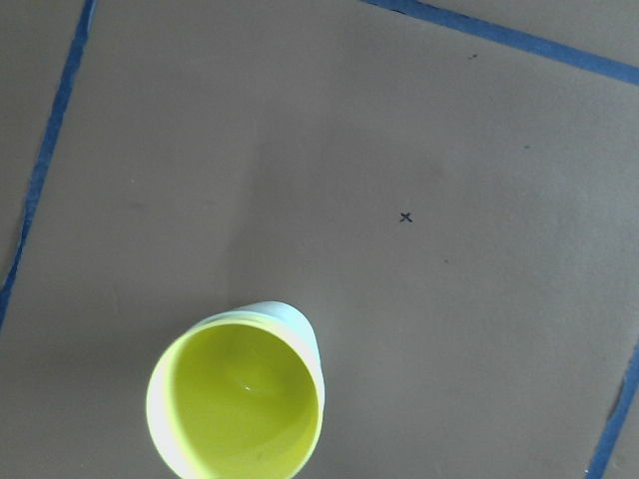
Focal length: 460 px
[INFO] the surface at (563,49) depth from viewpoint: 28.0 cm
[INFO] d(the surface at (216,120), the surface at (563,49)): 21.9 cm
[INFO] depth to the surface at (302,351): 20.8 cm
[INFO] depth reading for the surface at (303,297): 29.7 cm
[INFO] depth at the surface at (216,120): 29.5 cm
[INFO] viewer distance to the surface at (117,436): 30.8 cm
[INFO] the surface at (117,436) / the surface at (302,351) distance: 18.2 cm
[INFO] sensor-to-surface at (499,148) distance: 28.5 cm
